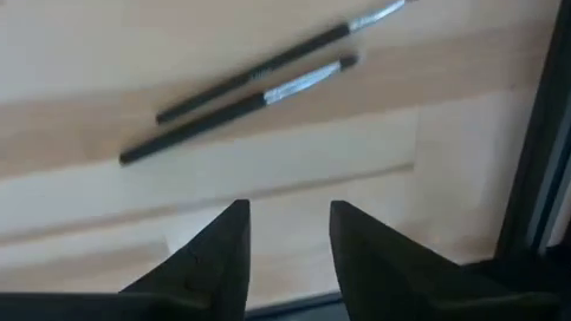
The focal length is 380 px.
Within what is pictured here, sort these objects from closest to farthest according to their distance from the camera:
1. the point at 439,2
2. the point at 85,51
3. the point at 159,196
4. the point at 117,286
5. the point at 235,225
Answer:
the point at 235,225, the point at 85,51, the point at 439,2, the point at 159,196, the point at 117,286

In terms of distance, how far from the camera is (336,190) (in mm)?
236

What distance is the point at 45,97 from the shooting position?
170 mm

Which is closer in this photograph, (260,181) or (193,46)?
(193,46)

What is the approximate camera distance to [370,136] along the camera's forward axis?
22.0cm

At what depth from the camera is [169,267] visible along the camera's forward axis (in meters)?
0.066

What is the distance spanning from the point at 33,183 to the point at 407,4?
0.209 metres

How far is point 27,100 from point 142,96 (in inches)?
2.08

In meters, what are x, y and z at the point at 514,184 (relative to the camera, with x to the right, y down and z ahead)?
(0.149, 0.016, 0.263)

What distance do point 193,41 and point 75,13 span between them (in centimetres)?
5.1

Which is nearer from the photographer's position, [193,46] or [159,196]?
[193,46]

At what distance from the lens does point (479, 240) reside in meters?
0.289

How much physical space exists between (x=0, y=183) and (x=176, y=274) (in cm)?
18.0

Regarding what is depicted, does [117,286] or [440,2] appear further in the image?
[117,286]

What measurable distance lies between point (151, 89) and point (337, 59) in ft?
0.302

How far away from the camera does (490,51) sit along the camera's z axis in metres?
0.208

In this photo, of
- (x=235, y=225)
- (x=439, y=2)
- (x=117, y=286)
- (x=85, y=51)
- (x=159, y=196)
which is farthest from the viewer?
(x=117, y=286)

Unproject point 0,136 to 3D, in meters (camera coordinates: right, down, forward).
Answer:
(-0.139, -0.012, 0.175)

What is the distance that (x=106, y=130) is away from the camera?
0.607ft

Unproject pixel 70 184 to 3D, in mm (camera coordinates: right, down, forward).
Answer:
(-115, 13, 196)

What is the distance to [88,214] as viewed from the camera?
8.18 inches

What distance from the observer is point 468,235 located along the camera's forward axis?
28.3 cm

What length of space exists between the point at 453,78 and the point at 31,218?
0.797ft
